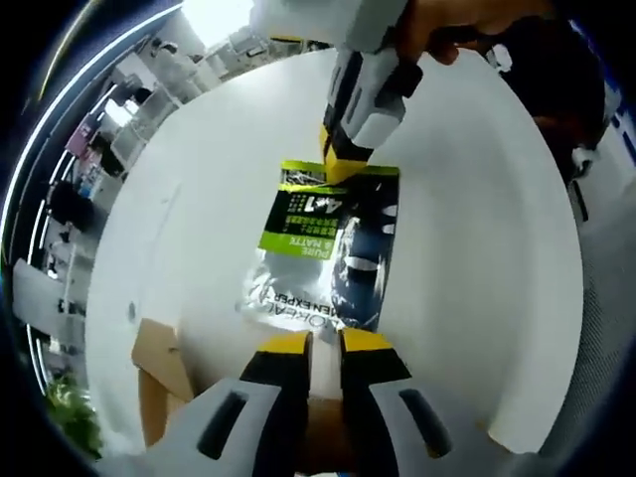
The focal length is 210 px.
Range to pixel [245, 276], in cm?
about 18.7 cm
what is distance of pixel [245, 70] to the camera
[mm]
about 2870 mm
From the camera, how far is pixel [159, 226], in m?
about 0.277 m
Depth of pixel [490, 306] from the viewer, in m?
about 0.117 m
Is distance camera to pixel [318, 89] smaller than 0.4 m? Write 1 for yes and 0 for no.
1
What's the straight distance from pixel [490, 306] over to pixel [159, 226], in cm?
about 44.6 cm
